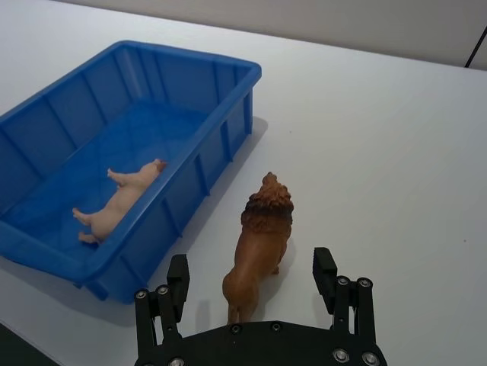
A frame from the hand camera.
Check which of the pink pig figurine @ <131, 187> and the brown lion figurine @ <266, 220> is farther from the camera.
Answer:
The pink pig figurine.
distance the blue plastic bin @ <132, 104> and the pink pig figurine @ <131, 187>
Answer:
6.6 inches.
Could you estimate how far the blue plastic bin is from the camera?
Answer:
14.5 inches.
